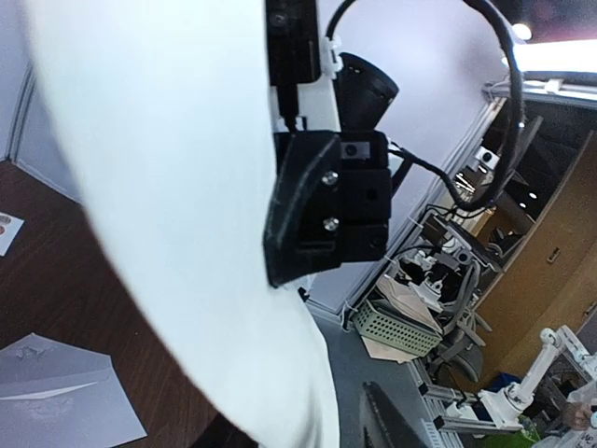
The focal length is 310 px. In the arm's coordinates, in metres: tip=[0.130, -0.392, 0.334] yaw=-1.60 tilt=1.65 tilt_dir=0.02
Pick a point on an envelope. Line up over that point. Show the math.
Envelope: at (62, 397)
Where the gripper would land: below the picture
Gap right in the picture ≈ -0.158 m
Gap up in the picture ≈ 0.115 m
Picture right, in the arm's axes = (cos(yaw), sin(yaw)) = (cos(-1.60), sin(-1.60)) = (-0.029, -1.000)
Picture up, in the arm's axes = (-sin(yaw), cos(yaw)) = (1.000, -0.029)
Move = gap right * picture right + gap up * picture up = -0.158 * (-0.029, -1.000) + 0.115 * (1.000, -0.029) = (0.120, 0.155) m
Goal = tip + move = (0.130, -0.392) + (0.120, 0.155) = (0.250, -0.237) m
Length of the move = sqrt(0.120^2 + 0.155^2) = 0.196 m
Already lined up (within 0.02 m)? 0.196 >= 0.02, so no
